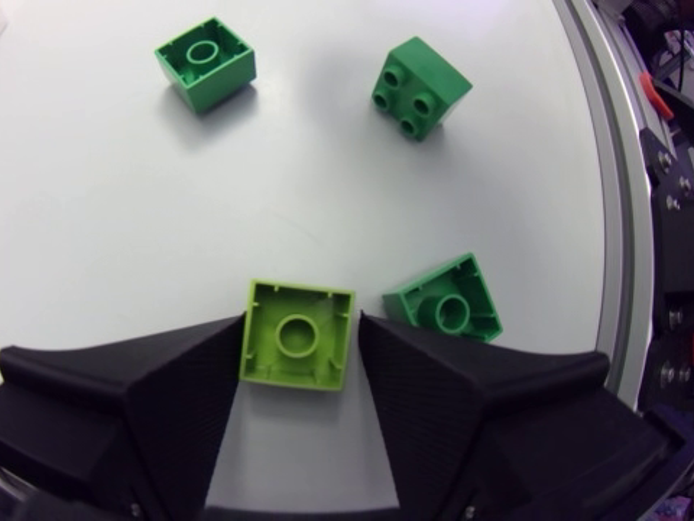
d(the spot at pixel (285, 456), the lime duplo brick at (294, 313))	0.059 metres
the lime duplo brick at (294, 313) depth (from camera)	0.105 metres
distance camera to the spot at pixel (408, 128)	0.131 metres
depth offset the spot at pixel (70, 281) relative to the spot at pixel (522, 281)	-0.037 metres
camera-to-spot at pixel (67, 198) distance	0.103 metres
